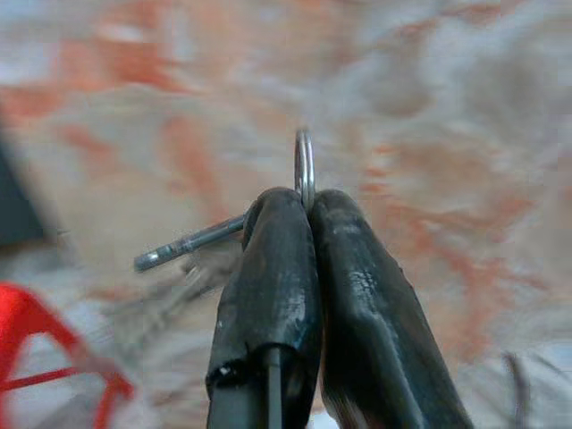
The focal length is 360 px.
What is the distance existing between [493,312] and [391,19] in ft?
1.625

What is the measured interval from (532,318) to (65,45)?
74.6 centimetres

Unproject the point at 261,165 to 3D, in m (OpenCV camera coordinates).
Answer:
(-0.022, -0.036, 0.315)

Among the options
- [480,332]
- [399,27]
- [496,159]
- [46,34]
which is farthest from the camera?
[480,332]

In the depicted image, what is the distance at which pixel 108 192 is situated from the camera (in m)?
0.294

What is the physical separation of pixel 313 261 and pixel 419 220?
1.220 feet

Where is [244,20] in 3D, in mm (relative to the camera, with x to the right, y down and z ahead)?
(-29, -129, 250)

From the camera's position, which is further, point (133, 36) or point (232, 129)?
point (232, 129)

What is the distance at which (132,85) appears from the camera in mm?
253

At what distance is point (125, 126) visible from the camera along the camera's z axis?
0.268 meters

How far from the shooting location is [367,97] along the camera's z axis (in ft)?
1.008

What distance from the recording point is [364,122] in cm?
32.0

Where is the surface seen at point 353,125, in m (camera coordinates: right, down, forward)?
(0.059, -0.072, 0.318)

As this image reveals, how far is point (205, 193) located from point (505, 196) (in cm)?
34.6

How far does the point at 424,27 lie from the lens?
0.288m

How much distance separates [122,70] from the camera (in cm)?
24.6

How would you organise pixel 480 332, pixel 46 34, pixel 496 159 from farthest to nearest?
pixel 480 332
pixel 496 159
pixel 46 34

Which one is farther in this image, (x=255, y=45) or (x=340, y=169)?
(x=340, y=169)

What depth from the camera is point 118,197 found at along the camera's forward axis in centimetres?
29.8

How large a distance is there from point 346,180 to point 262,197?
0.271m

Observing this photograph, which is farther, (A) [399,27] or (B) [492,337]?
(B) [492,337]

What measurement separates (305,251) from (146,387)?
0.479 metres

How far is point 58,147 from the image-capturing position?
26.4cm
